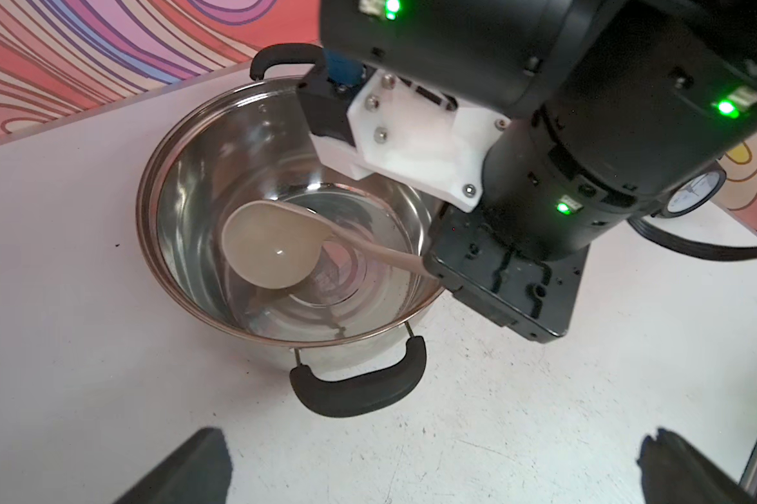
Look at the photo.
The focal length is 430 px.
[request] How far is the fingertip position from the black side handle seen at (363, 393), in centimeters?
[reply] 17.3 cm
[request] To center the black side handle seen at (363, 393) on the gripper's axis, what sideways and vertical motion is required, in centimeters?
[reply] 4.3 cm left and 11.8 cm down
